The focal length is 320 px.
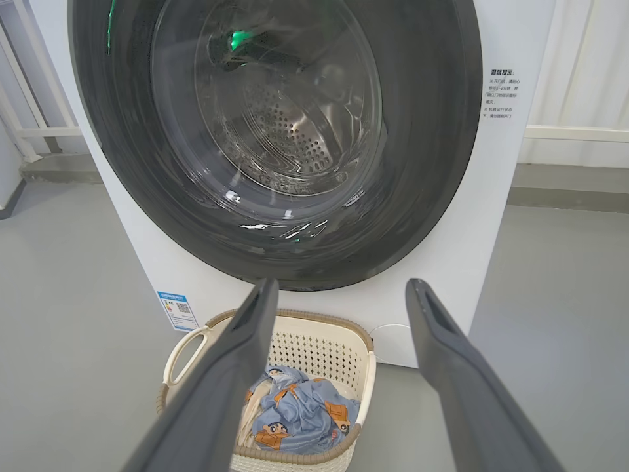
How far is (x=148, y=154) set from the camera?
43.7 cm

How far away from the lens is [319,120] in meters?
0.423

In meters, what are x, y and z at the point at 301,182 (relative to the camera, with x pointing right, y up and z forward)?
(-0.019, 0.077, 0.470)

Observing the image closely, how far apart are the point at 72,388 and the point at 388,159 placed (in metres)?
0.680

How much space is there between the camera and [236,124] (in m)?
0.454

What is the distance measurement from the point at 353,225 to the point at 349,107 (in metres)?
0.147

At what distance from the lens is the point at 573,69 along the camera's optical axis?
897 mm

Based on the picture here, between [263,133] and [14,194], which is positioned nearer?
[263,133]

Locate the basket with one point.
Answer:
(358,367)

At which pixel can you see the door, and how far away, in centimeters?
[436, 164], 31.8 centimeters

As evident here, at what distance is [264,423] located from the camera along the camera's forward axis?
44.4 centimetres

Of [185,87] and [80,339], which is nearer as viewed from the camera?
[185,87]

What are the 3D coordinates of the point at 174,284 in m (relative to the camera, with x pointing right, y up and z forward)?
(-0.252, -0.087, 0.596)

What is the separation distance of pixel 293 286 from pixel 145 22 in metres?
0.359

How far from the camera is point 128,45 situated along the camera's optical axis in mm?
368

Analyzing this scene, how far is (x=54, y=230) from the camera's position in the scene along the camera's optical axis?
108.7cm

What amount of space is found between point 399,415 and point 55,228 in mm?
1204

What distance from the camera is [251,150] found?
470 millimetres

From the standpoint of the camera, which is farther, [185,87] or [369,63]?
[185,87]
